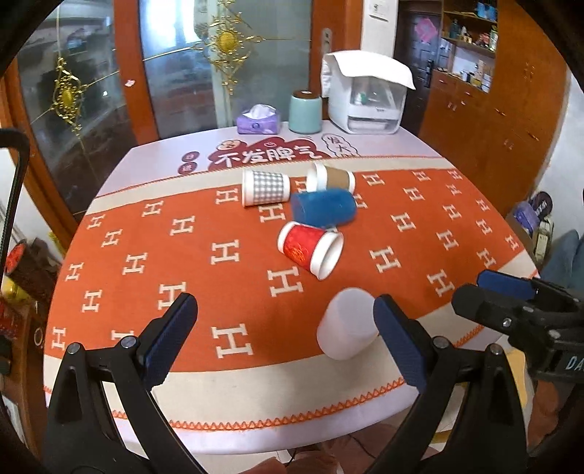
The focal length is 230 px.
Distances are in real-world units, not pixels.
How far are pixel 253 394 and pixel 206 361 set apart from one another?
7.6 centimetres

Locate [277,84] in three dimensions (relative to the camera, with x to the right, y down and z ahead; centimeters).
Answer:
(-3.6, -56.9, 74.1)

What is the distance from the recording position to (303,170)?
54.6 centimetres

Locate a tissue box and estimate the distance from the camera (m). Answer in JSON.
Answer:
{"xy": [258, 120], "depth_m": 0.678}

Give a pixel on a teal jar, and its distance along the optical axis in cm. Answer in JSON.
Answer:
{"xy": [306, 111], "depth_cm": 65.3}

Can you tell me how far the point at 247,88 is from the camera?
0.727 meters

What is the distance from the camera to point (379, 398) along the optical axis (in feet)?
0.681

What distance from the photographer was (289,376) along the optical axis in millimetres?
237

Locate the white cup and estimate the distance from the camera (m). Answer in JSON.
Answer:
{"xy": [347, 326], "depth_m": 0.196}

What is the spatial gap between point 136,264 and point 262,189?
0.277 m

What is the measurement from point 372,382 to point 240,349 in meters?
0.179

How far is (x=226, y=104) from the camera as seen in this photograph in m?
0.749

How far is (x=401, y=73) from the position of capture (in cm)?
57.0

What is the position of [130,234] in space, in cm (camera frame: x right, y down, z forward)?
(-32.7, 0.9, 38.9)

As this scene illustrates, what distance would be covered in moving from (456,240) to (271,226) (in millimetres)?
408

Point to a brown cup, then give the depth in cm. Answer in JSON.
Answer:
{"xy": [332, 178], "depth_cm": 42.4}

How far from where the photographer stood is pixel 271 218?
0.427m

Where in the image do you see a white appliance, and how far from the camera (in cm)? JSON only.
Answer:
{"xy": [367, 97], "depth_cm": 64.3}

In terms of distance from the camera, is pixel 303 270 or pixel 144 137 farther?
pixel 144 137

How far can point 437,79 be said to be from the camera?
1553 millimetres

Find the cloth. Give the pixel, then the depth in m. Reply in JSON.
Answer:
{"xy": [153, 233], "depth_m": 0.392}

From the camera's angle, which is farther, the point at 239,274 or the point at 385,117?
the point at 385,117

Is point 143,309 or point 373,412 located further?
point 143,309
